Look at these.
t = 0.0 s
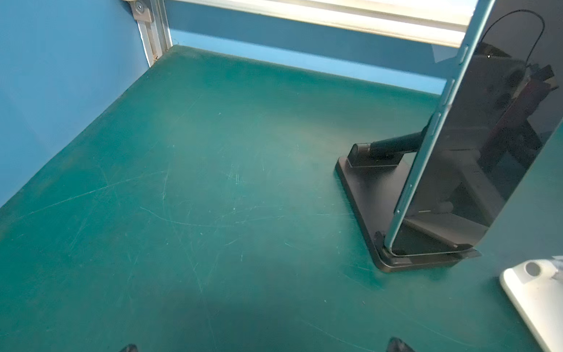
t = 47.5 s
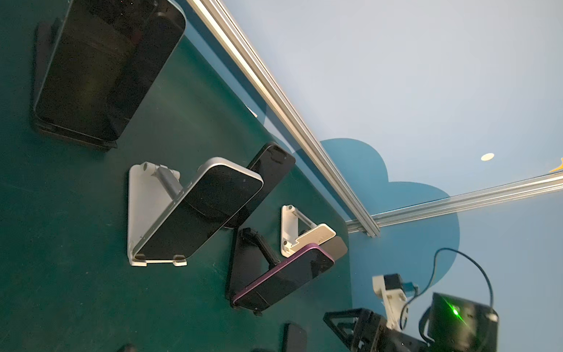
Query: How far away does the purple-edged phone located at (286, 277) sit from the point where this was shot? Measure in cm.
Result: Roughly 32.2 centimeters.
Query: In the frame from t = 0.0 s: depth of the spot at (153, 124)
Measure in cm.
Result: Roughly 26.7 centimeters.
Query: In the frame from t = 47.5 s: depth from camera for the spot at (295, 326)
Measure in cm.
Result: Roughly 45.0 centimeters.
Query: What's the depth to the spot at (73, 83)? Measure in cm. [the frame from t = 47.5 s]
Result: Roughly 19.9 centimeters.
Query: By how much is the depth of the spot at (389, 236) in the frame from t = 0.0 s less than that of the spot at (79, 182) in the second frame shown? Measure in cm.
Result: 6.5 centimeters.
